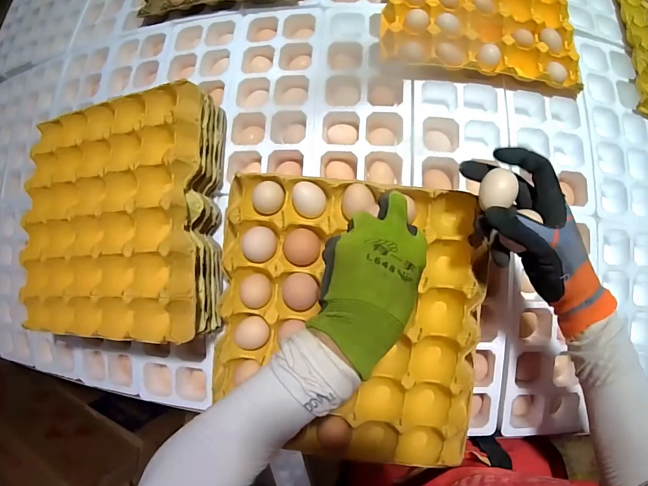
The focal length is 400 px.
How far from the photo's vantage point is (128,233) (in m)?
0.411

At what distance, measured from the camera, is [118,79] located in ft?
1.923

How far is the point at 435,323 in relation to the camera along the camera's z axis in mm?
419

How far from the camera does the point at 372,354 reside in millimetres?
290

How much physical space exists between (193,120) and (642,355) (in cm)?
66.7

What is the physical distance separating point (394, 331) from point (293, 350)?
0.257 ft

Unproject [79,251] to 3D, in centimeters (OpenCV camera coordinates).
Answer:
(-29.4, 0.5, 41.5)

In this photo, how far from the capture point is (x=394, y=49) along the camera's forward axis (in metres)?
0.477

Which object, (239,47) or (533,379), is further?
(239,47)

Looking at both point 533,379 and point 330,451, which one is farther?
point 533,379

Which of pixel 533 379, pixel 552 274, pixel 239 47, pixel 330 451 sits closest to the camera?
pixel 552 274

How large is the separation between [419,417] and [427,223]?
0.207 meters

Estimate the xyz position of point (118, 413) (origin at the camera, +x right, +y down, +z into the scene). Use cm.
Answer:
(-71.2, 56.4, 114.4)

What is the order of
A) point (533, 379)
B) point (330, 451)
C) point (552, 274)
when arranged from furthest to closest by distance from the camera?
point (533, 379) > point (330, 451) > point (552, 274)

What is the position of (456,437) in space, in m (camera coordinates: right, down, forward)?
(0.144, 0.210, 0.381)

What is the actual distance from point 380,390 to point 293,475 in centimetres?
112.4

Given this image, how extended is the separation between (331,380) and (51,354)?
0.559m

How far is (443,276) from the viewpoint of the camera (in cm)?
40.6

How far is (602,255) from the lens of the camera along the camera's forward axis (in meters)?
0.443

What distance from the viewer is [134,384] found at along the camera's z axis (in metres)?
0.517

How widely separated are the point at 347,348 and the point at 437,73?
388 millimetres

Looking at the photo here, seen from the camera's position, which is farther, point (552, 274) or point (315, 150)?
point (315, 150)

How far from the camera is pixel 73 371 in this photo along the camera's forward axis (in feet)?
1.768
